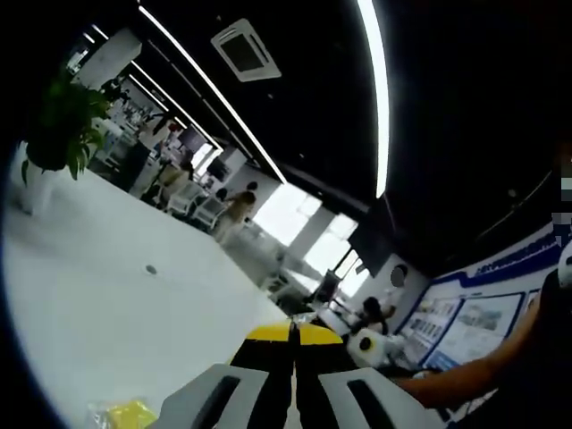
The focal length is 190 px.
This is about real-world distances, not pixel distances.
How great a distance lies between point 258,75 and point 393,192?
9.261 feet

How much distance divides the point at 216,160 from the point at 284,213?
107.18 inches

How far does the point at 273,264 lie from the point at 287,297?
42.21 inches

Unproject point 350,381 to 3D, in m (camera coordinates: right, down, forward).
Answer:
(0.019, 0.052, 0.050)

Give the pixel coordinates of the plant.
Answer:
(63,116)

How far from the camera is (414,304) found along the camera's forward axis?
3.647 meters

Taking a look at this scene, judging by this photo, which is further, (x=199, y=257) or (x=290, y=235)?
(x=290, y=235)

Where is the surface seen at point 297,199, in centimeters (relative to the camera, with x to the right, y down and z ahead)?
(4.8, -101.5, 556.5)

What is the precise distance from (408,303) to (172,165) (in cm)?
558.6

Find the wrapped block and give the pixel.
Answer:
(125, 413)

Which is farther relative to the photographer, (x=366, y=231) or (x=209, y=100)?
(x=209, y=100)

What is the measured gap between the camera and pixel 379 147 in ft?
5.825

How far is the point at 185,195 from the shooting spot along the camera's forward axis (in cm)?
247.5

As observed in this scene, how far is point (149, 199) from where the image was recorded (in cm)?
231.6

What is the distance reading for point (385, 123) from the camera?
1408 millimetres

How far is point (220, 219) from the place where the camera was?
3155mm

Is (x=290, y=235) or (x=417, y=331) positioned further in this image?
(x=290, y=235)

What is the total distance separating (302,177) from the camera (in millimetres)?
4642

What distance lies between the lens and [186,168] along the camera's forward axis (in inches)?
94.41
